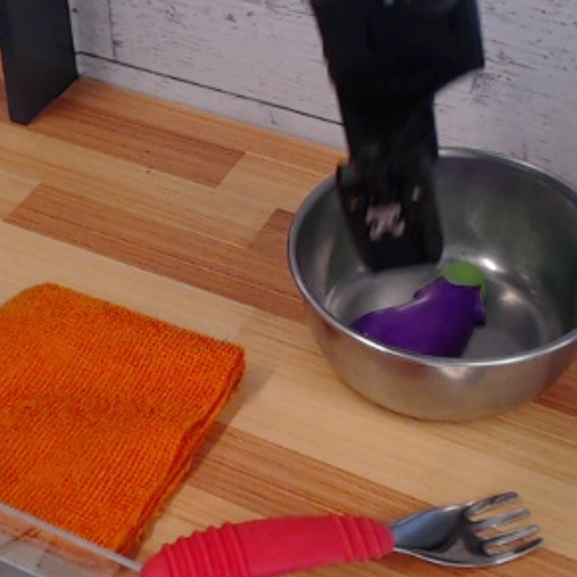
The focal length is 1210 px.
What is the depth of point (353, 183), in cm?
37.0
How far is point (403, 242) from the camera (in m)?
0.40
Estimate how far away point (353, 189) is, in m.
0.37
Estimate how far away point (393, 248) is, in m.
0.40
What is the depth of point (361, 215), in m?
0.38
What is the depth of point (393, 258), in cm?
40.5
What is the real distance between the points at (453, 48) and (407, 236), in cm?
6.4
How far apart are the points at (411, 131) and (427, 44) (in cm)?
7.9
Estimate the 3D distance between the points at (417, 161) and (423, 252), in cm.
4.4
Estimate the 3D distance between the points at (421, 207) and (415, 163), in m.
0.02
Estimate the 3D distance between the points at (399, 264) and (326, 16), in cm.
9.0
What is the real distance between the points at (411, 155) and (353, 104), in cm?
2.4
